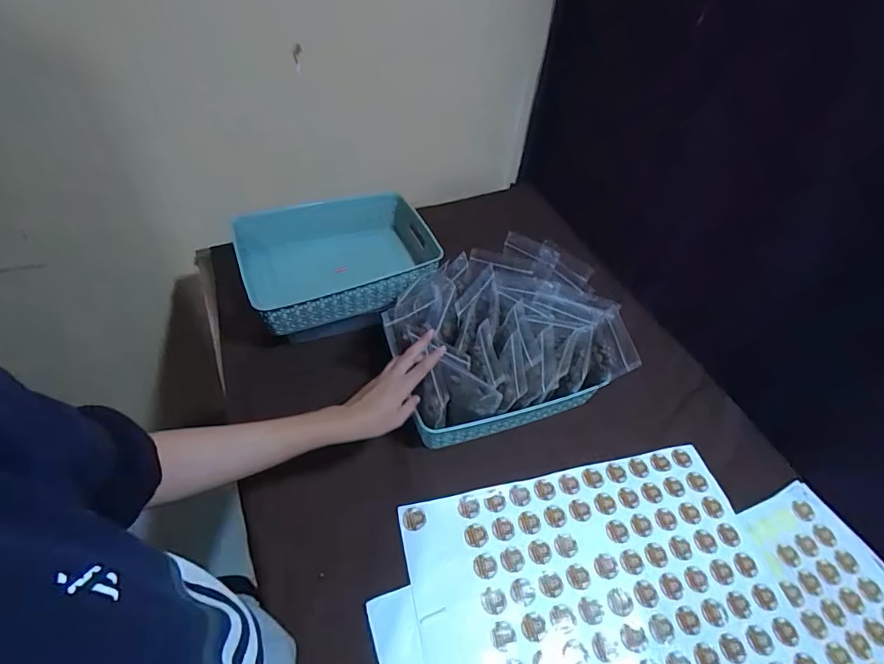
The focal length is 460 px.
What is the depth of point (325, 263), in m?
0.762
